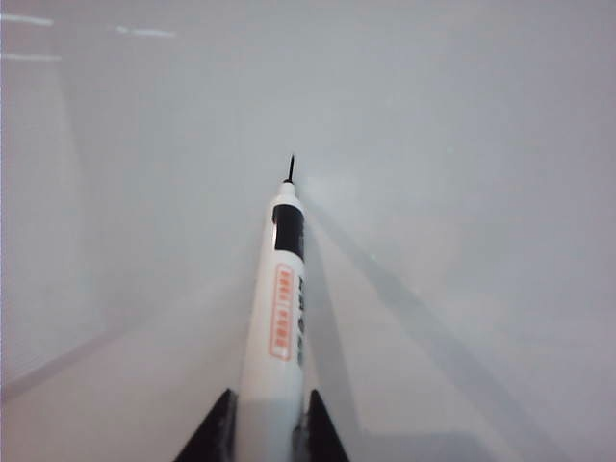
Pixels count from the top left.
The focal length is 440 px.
Input: Need depth of the marker pen near column 277, row 319 from the camera. In millimetres, please. A rough figure will do. Digits only.
Output: 109
Input: Could you figure out which of pixel column 289, row 299 and pixel column 257, row 423 is farther away?
Output: pixel column 289, row 299
Input: Estimate the camera's range to pixel column 264, row 295. In millimetres, please. A rough figure will do. Digits only.
Output: 117
Input: What distance is pixel column 284, row 344 from the camera at, in millimetres? A rough figure will do. Digits only.
Output: 102
Input: From this vantage point, how far off is pixel column 295, row 268, in millimetres? A rough figure will do. Digits only.
Output: 130
